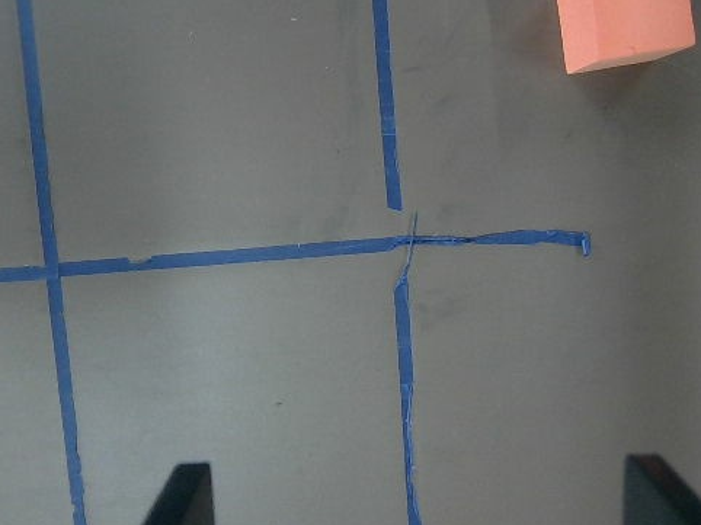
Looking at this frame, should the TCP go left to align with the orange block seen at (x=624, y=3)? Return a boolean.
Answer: False
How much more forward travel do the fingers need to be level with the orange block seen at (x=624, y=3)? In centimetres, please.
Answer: Approximately 26.7 centimetres.
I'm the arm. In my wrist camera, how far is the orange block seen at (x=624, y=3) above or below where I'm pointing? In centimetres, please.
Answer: 16.9 centimetres up relative to the gripper axis.
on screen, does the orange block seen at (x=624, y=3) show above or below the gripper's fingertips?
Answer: In the image, the orange block seen at (x=624, y=3) is above the gripper's fingertips.
